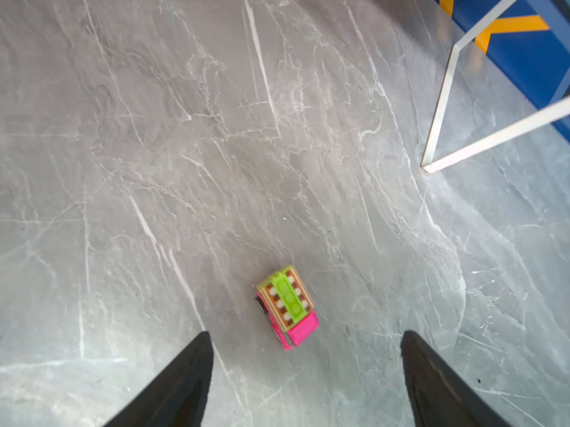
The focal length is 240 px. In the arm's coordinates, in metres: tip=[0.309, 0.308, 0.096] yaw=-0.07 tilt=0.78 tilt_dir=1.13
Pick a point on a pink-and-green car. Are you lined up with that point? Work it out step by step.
Pink-and-green car: at (288, 307)
Going straight down, the gripper lands at: (273, 318)
Error right in the image ≈ 0.009 m
Error up in the image ≈ 0.006 m
Image right, in the arm's axes = (cos(yaw), sin(yaw)) = (cos(-0.07), sin(-0.07)) = (0.998, -0.070)
Image up, in the arm's axes = (-sin(yaw), cos(yaw)) = (0.070, 0.998)
Move = error right · image right + error up · image up = 0.009 · (0.998, -0.070) + 0.006 · (0.070, 0.998) = (0.009, 0.005) m
Goal = tip + move = (0.309, 0.308) + (0.009, 0.005) = (0.318, 0.313) m
Length of the move = √(0.009² + 0.005²) = 0.010 m
Lined up (within 0.02 m)? 0.010 < 0.02, so yes
